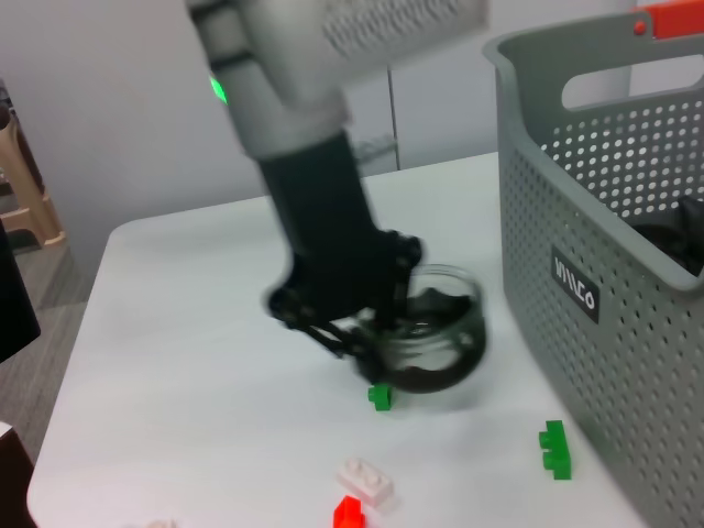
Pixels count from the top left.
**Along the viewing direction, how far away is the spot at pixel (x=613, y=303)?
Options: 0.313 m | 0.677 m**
0.313 m

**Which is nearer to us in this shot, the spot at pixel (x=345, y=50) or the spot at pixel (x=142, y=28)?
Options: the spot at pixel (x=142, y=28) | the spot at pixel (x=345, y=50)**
the spot at pixel (x=345, y=50)

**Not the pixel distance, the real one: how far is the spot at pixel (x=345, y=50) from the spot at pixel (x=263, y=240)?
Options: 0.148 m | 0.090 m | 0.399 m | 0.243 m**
0.399 m

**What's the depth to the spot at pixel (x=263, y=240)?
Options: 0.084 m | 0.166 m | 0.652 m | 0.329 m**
0.652 m

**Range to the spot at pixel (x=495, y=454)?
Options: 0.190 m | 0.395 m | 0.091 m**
0.395 m

